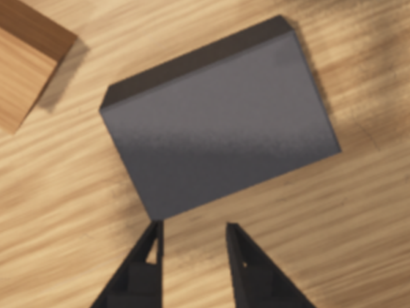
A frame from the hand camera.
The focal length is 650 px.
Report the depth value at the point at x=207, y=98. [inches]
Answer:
Around 10.2 inches.
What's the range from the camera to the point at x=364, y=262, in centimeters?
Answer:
Around 33.6 centimeters.
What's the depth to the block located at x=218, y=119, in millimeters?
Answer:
Around 262 millimeters.
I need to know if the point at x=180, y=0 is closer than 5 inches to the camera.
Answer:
No.
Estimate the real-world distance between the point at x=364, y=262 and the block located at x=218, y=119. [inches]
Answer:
Around 4.9 inches.
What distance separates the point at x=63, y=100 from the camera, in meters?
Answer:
Around 0.300 meters.
